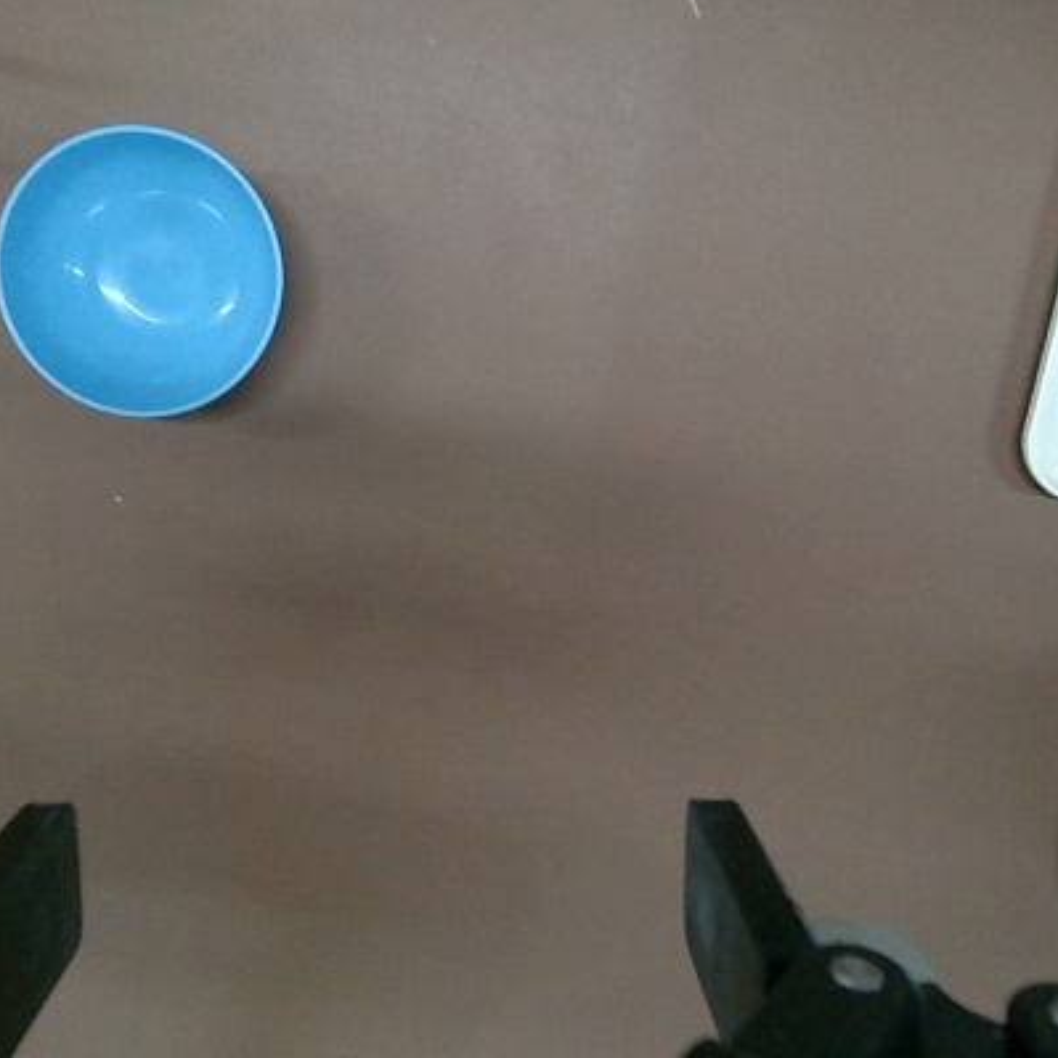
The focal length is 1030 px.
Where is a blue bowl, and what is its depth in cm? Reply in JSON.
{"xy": [139, 261], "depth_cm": 51.4}
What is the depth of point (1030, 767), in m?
0.577
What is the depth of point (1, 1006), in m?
0.124
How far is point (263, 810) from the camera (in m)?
0.578
